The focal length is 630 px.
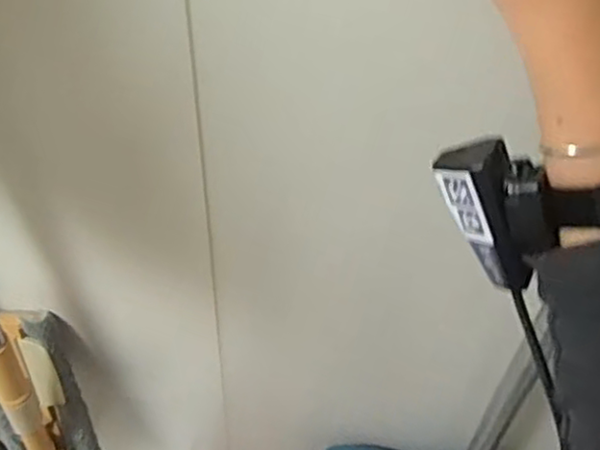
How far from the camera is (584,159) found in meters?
0.294

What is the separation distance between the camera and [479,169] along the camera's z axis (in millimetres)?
310

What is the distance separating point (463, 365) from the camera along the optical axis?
676 mm

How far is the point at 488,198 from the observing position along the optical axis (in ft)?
1.028

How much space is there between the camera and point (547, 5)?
27.7cm

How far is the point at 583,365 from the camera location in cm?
32.2

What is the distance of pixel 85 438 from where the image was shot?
747 mm

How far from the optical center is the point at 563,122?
29.3 centimetres

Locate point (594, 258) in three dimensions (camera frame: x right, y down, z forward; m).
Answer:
(0.122, 0.010, 0.303)

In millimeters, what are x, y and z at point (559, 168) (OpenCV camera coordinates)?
(110, -29, 301)

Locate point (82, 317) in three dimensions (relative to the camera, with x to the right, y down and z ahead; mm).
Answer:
(-241, 97, 672)

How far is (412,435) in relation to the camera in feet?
2.456
